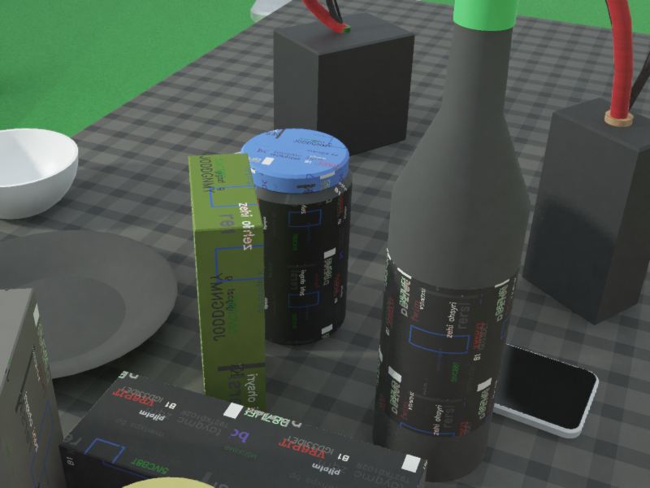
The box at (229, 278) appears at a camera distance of 47.5 centimeters.
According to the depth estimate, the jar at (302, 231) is 57.6 centimeters from the camera.
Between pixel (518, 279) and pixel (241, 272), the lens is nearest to pixel (241, 272).
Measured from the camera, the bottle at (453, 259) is 43.7 centimeters away.
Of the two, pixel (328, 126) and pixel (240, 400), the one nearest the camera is pixel (240, 400).
